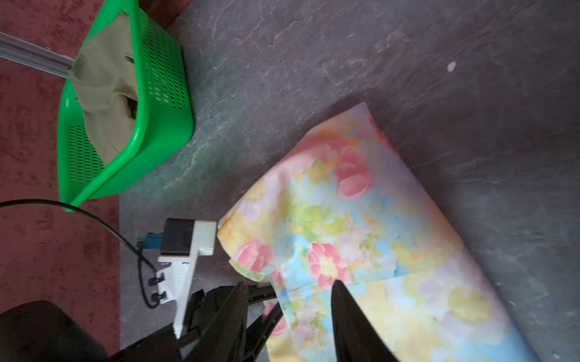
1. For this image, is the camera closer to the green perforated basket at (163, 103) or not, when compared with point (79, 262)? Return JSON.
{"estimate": true}
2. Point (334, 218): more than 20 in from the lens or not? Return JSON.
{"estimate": false}
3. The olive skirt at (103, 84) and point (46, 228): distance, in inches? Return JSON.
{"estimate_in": 12.3}
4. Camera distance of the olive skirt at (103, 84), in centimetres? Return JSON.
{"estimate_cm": 42.0}
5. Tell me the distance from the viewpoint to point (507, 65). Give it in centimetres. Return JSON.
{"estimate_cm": 14.9}
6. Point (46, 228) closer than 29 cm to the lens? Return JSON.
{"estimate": false}
